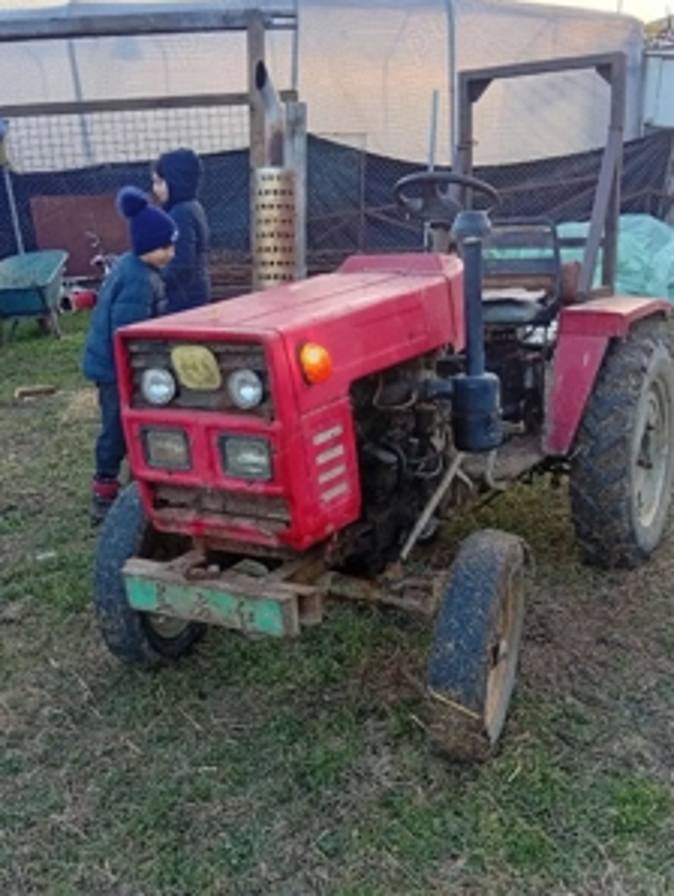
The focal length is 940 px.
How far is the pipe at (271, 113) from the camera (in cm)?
257.6
